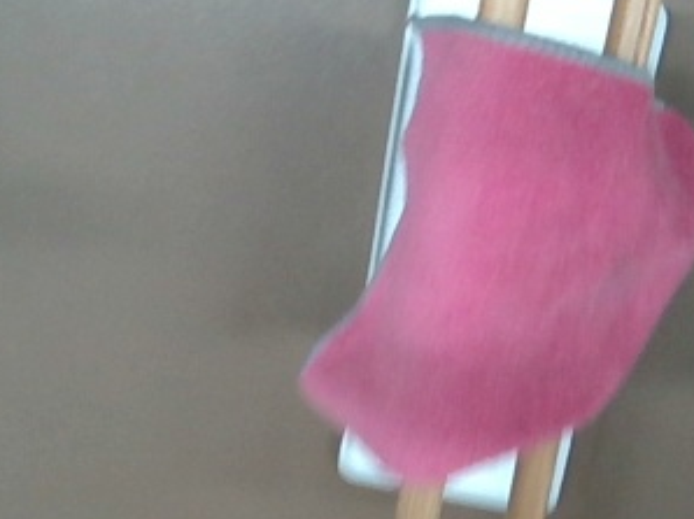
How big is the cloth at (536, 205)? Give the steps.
Actual size ≈ 14.0 cm
Endpoints: (450, 474), (585, 53)
Size in the image = sqrt((585 - 450)^2 + (474 - 53)^2) = 442 px
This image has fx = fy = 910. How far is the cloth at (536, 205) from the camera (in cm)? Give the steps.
Distance = focal length * actual size / size in the image = 910 * 14.0 / 442 = 28.8 cm
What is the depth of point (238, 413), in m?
0.443
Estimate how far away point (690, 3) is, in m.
0.378
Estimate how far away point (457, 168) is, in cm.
27.2
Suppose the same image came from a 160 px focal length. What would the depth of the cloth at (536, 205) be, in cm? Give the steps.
Distance = focal length * actual size / size in the image = 160 * 14.0 / 442 = 5.1 cm
